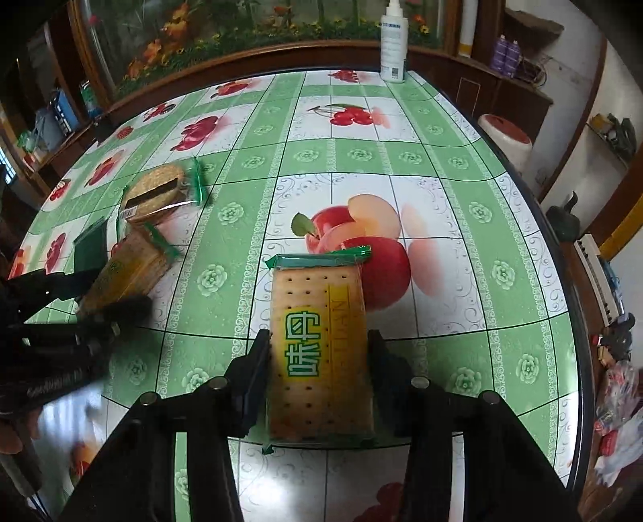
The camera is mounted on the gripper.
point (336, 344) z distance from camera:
10.6 cm.
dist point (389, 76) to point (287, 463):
50.1 cm.
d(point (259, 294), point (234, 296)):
1.6 cm.
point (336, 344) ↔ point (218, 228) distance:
12.3 cm.
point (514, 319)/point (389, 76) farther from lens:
Point (389, 76).
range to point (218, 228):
17.2 cm.
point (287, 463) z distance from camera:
9.6 cm.
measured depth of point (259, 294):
14.4 cm.
